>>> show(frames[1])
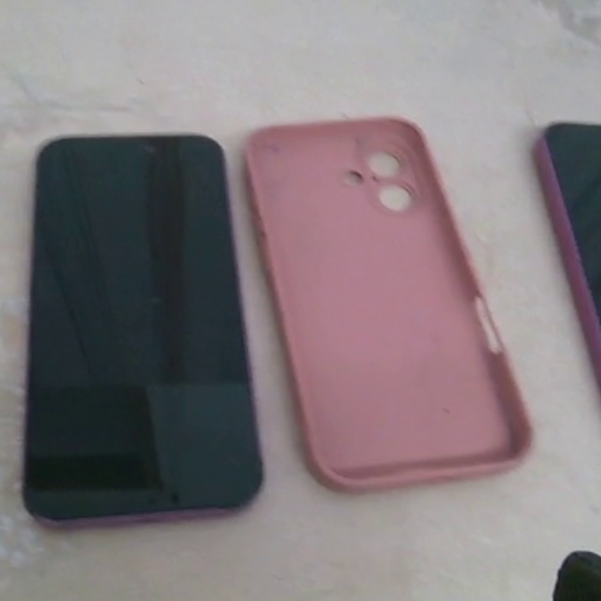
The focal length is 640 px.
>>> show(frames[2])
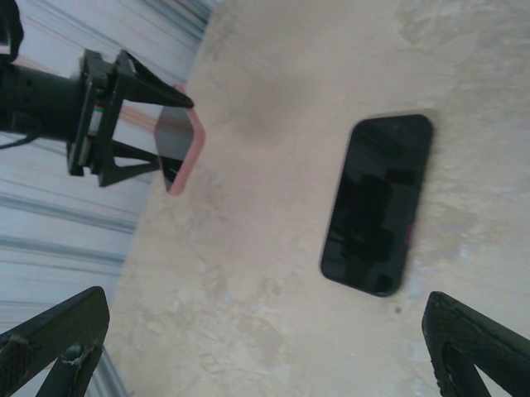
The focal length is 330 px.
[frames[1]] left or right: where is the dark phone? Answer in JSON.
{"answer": "left"}
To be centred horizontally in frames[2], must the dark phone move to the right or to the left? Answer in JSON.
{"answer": "left"}
